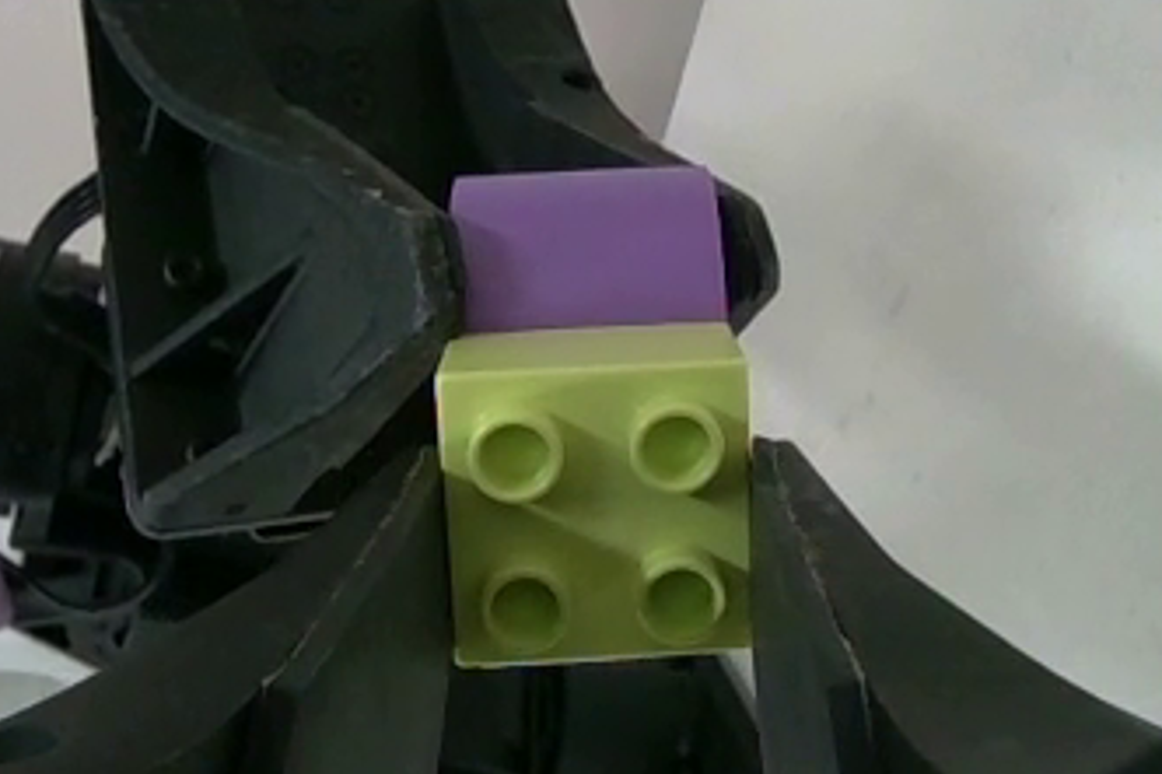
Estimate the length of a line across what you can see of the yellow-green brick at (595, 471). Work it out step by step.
Actual size ≈ 3.4 cm
Edges: (590, 329), (603, 658)
Size in the image = √((603 − 590)² + (658 − 329)²) = 329 px
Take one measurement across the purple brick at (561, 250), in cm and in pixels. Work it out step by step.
Actual size ≈ 3.0 cm
Edges: (462, 256), (717, 242)
Size in the image = √((717 − 462)² + (256 − 242)²) = 255 px
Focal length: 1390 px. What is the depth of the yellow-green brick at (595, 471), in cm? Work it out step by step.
Depth = focal length × actual size ÷ size in the image = 1390 × 3.4 ÷ 329 = 14.4 cm
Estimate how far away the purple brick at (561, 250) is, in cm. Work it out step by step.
Depth = focal length × actual size ÷ size in the image = 1390 × 3.0 ÷ 255 = 16.4 cm
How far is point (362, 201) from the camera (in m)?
0.16
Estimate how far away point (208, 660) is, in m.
0.09
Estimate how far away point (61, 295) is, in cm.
28.6
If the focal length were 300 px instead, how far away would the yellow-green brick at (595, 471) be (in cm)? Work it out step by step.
Depth = focal length × actual size ÷ size in the image = 300 × 3.4 ÷ 329 = 3.1 cm
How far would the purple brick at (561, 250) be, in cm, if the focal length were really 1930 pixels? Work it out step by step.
Depth = focal length × actual size ÷ size in the image = 1930 × 3.0 ÷ 255 = 22.7 cm
